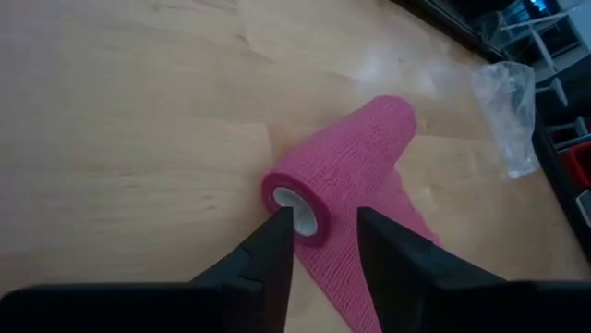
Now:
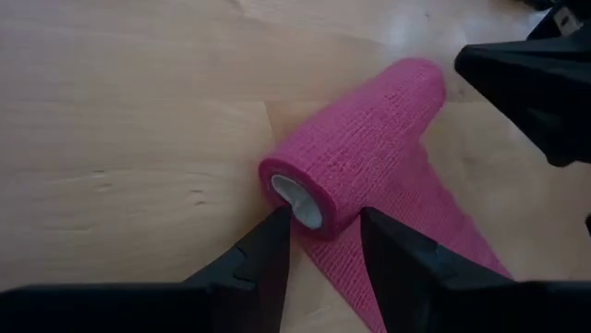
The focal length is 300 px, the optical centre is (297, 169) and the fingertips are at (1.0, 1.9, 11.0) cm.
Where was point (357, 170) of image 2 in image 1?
[347, 186]
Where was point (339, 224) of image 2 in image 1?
[331, 231]
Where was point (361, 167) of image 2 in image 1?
[350, 183]
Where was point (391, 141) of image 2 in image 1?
[373, 163]
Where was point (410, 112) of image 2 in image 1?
[388, 140]
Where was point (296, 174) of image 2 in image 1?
[298, 186]
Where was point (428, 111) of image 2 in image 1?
[403, 141]
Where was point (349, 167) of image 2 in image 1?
[341, 183]
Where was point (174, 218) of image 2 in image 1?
[189, 219]
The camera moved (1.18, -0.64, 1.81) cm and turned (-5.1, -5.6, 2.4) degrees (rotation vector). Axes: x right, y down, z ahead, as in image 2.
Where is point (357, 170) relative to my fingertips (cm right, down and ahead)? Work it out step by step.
Same point in image 1: (347, 186)
Lens distortion: small
With the camera's turn undone = (347, 186) rotated by (5.1, 5.6, -2.4) degrees = (378, 157)
Shift in x = 378 - 357 = 21 px
Pixels from centre = 378 - 297 = 81 px
Depth = (focal length · move right - pixels from centre · move ahead) / shift = (300 · 1.18 - 81 · 1.81) / 21 = (354 - 146.61) / 21 = 207.39 / 21 = 9.9 cm
Right of the camera = (x - centre x) · depth / focal length = (357 - 297) · 9.9 / 300 = 2.0 cm
Down from the camera = (y - centre y) · depth / focal length = (170 - 169) · 9.9 / 300 = 0.0 cm
From the fingertips = (right, down, depth) - fingertips = (2.0, 0.0, 9.9) - (1.0, 1.9, 11.0) = (1.0, -1.9, -1.1) cm
Would closing now pinch that exact spot? no
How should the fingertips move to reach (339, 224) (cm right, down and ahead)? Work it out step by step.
Same point in image 1: (331, 231)
Lens distortion: small
With the camera's turn undone = (331, 231) rotated by (5.1, 5.6, -2.4) degrees = (362, 202)
Shift in x = 362 - 339 = 23 px
Pixels from centre = 362 - 297 = 65 px
Depth = (focal length · move right - pixels from centre · move ahead) / shift = (300 · 1.18 - 65 · 1.81) / 23 = (354 - 117.65) / 23 = 236.35 / 23 = 10.3 cm
Right of the camera = (x - centre x) · depth / focal length = (339 - 297) · 10.3 / 300 = 1.4 cm
Down from the camera = (y - centre y) · depth / focal length = (224 - 169) · 10.3 / 300 = 1.9 cm
From the fingertips = (right, down, depth) - fingertips = (1.4, 1.9, 10.3) - (1.0, 1.9, 11.0) = (0.4, 0.0, -0.7) cm
Would closing now pinch that exact spot? yes
